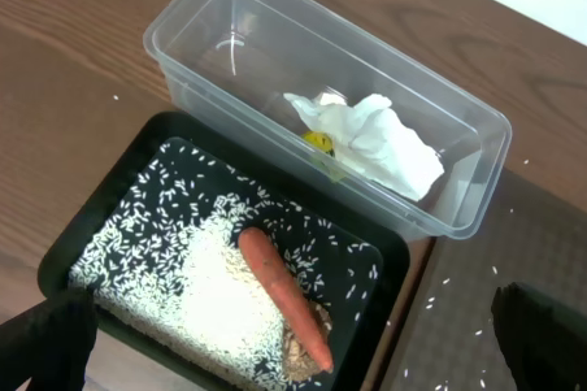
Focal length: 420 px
Tell me the horizontal and vertical moves to align the end effector with the black tray at pixel <355, 334>.
[A] right by 2.1 inches; down by 9.5 inches
[B] left by 2.1 inches; up by 9.5 inches
[C] right by 2.1 inches; up by 9.5 inches
[D] left by 2.1 inches; down by 9.5 inches
=> [A] right by 2.1 inches; down by 9.5 inches
Tell me whether the carrot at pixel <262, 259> is left or right of the end effector.
[A] right
[B] left
=> [B] left
how much further forward from the fingertips to the carrot
[A] 15.3 inches
[B] 8.5 inches
=> [B] 8.5 inches
Please tell me the depth of the black tray at pixel <355, 334> as seen from the camera.
[A] 24.8 inches
[B] 15.1 inches
[C] 9.2 inches
[D] 40.9 inches
=> [B] 15.1 inches
